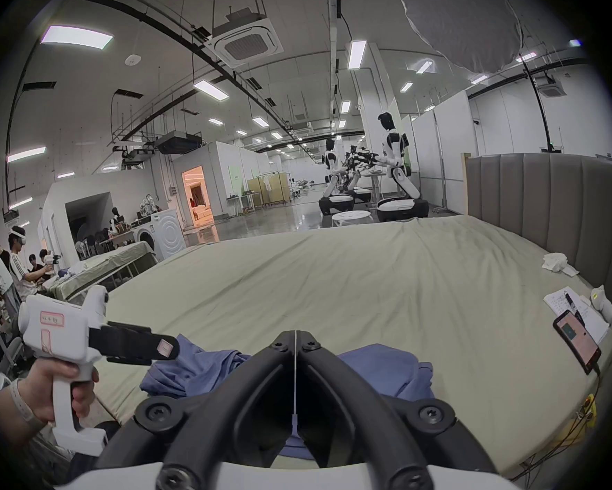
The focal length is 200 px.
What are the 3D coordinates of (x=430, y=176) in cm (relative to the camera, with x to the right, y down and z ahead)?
(237.6, -131.8, 313.2)

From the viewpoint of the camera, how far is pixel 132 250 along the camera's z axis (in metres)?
1.532

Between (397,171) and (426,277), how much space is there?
231.4 cm

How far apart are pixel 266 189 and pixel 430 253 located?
793.4cm

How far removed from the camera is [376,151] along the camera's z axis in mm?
5158

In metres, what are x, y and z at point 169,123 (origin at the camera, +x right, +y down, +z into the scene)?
(-5.626, -5.185, 5.884)

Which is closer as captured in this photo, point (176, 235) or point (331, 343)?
point (331, 343)

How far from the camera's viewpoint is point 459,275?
1.385 feet

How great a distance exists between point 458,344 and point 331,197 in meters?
3.812

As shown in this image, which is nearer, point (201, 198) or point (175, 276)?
point (175, 276)

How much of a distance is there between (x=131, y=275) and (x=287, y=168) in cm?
718.8

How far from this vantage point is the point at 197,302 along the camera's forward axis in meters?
0.520

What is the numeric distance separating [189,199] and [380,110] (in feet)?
25.178

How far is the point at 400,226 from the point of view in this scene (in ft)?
3.104

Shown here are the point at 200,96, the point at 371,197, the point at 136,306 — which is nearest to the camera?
the point at 136,306

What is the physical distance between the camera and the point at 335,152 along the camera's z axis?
372.2 centimetres

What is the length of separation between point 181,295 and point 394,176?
2638mm

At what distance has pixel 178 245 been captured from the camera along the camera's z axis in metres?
2.679

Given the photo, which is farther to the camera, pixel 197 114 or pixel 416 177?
pixel 197 114

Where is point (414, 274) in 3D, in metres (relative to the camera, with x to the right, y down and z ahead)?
(0.301, 0.078, 0.487)

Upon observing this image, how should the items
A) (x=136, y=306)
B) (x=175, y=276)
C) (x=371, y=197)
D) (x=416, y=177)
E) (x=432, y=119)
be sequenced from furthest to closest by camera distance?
(x=371, y=197) → (x=416, y=177) → (x=432, y=119) → (x=175, y=276) → (x=136, y=306)

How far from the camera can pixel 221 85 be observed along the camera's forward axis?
498.2cm

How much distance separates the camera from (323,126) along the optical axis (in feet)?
25.505
